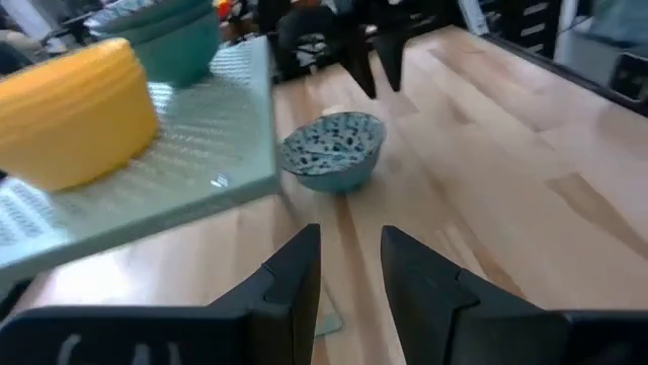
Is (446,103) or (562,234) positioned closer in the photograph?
(562,234)

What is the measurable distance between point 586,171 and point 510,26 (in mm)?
576

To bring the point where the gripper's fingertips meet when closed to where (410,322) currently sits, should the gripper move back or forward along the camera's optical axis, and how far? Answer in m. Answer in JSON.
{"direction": "back", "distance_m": 0.029}

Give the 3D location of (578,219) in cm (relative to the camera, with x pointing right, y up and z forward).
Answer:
(21.1, -2.8, 27.2)

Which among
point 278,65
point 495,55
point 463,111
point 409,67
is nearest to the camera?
point 463,111

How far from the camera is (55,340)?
3.5cm

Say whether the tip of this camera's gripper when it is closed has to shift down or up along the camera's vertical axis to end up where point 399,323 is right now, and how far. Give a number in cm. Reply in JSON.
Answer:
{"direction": "down", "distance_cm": 1.8}

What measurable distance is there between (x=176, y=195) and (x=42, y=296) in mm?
388

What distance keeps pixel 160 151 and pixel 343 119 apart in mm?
226

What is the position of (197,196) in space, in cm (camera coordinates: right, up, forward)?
(-7.5, -0.6, 18.9)

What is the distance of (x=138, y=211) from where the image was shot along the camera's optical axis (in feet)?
0.642

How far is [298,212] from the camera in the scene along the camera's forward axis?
1.293 feet

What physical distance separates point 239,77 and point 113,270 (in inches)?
11.78

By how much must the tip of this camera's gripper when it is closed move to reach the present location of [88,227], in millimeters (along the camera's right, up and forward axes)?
(-156, -7, 89)

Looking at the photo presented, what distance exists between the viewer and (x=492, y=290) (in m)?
0.065

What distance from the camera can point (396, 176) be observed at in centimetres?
38.6

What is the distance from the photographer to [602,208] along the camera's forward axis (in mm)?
273

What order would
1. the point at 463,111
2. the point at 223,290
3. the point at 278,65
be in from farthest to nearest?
the point at 278,65
the point at 463,111
the point at 223,290

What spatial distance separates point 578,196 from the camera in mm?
288

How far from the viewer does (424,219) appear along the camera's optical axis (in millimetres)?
325

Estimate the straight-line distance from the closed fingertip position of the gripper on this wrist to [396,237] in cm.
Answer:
1.8

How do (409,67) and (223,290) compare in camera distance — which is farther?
(409,67)

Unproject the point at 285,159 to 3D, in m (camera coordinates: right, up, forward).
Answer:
(-0.048, 0.030, 0.376)

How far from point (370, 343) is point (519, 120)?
1.043ft

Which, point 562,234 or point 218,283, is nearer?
point 562,234

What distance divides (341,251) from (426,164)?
5.85 inches

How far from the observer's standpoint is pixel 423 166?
1.259 ft
